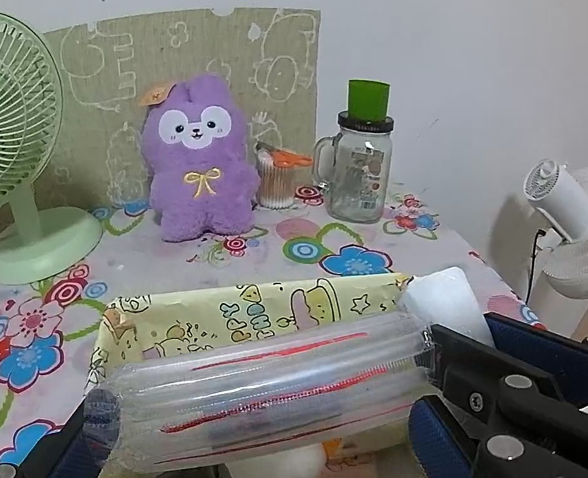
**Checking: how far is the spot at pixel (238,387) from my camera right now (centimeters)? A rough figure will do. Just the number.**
10

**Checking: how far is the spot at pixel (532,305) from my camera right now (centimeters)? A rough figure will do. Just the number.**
104

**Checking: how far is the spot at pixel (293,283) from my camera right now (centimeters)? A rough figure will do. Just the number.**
24

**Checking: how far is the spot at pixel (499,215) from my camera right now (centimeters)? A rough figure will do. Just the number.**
79

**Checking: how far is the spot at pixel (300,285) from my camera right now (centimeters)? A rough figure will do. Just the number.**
24

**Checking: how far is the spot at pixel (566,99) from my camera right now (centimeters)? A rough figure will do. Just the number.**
68

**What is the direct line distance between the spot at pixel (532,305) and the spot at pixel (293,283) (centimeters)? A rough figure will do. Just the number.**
111

